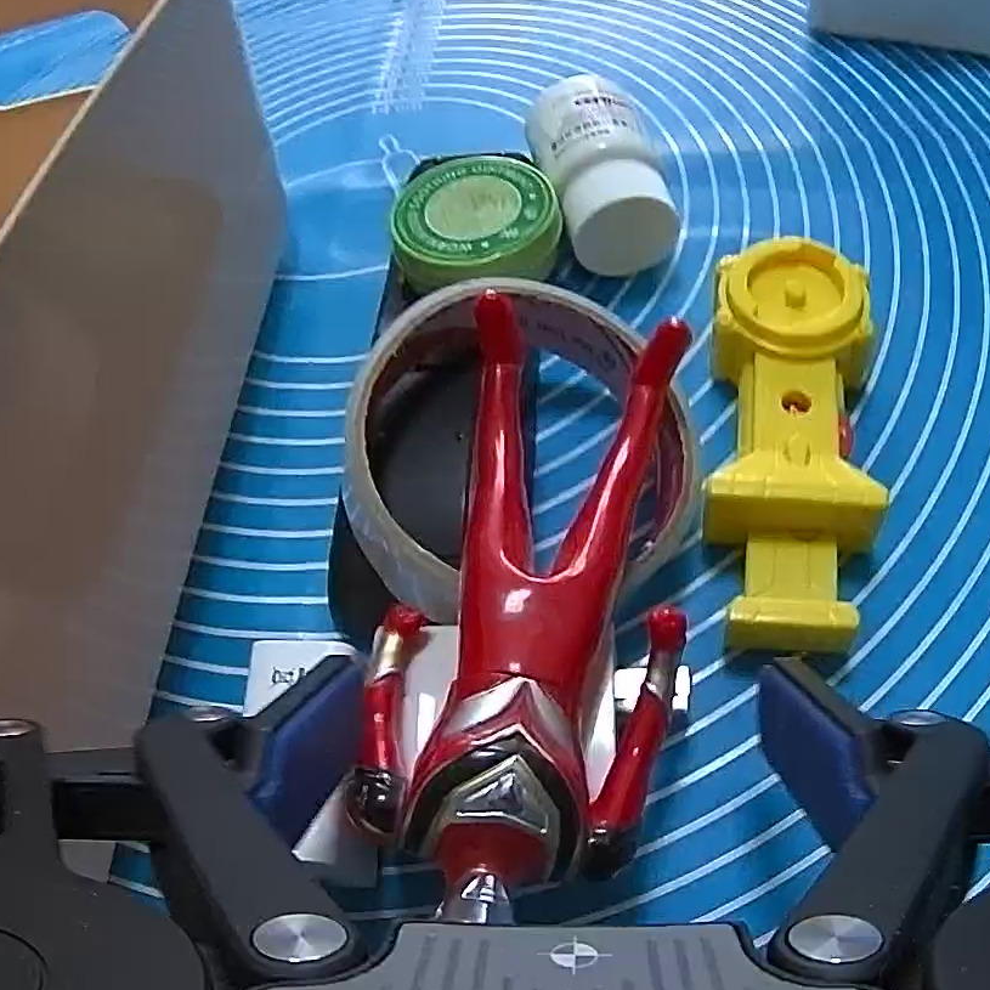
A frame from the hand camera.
Input: How wide is the white bottle, for grasping purposes?
A. 3.2 centimetres
B. 7.0 centimetres
Output: A
Input: what depth is the white bottle at
A. 48.7 centimetres
B. 25.9 centimetres
Output: B
Input: Estimate, in the real 3D scene, the distance from the yellow plastic toy at (x=791, y=301) to the white bottle at (x=588, y=137).
A. 3.6 centimetres
B. 1.7 centimetres
C. 7.9 centimetres
Output: C
